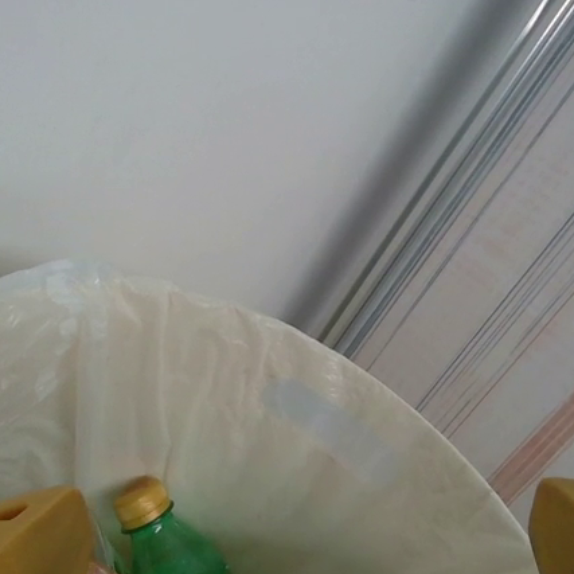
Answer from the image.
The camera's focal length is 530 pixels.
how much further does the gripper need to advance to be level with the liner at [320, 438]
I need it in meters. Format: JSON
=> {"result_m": 0.177}
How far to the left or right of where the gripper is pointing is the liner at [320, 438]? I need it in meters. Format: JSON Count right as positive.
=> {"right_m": 0.009}
